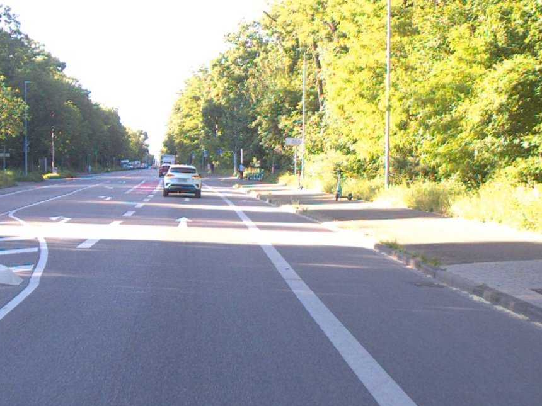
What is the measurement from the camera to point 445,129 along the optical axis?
30298mm

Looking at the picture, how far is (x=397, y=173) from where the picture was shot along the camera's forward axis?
1614 inches

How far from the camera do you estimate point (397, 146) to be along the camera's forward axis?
4150cm

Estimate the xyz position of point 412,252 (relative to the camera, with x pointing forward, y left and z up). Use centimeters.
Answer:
(1771, -242, -81)

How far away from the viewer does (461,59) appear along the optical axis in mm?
30134

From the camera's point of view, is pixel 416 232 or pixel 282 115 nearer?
pixel 416 232

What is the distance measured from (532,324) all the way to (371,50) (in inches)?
1315

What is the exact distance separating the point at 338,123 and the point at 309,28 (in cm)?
1869

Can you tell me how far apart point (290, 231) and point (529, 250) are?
7.85 m

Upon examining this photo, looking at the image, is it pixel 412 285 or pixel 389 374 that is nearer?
pixel 389 374

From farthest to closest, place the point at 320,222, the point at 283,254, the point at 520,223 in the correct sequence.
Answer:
the point at 320,222 → the point at 520,223 → the point at 283,254

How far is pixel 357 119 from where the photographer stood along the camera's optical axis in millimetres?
46462

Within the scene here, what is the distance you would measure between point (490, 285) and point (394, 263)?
153 inches

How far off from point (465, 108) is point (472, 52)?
5.68 ft

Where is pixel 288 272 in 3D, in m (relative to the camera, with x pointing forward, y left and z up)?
(14.98, -0.25, -0.97)

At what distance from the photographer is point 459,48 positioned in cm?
3021

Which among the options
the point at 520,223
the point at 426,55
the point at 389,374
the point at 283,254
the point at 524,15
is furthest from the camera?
the point at 426,55

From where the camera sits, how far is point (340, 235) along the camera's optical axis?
74.9ft

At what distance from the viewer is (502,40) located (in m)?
30.3

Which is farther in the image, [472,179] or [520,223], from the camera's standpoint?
[472,179]

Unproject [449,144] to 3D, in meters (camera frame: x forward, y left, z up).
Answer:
(32.98, -5.70, 1.80)

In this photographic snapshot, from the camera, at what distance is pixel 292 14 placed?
72109 millimetres

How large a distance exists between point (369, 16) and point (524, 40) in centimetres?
1342
